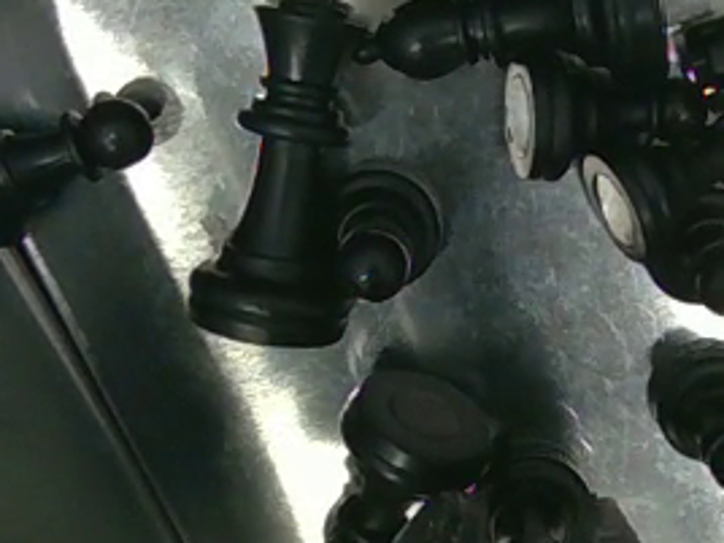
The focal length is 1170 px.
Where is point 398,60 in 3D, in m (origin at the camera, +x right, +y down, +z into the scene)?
(0.005, -0.025, 0.143)

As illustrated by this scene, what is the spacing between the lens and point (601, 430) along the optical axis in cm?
16.4

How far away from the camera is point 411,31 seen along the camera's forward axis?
0.140 metres

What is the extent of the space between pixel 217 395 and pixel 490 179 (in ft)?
0.156

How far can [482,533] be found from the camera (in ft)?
0.441

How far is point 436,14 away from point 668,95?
2.9cm

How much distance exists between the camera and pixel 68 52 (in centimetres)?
15.4

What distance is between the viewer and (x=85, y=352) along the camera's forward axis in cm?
16.4

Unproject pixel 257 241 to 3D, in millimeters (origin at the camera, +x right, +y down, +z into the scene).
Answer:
(-12, -3, 144)

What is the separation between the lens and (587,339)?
0.160m

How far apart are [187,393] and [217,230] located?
0.077 feet

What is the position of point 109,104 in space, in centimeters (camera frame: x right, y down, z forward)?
(-2.8, -1.9, 14.5)

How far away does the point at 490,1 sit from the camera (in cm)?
13.8

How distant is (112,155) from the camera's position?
14.5 cm

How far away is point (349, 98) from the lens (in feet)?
0.502

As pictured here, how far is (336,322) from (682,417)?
49 millimetres
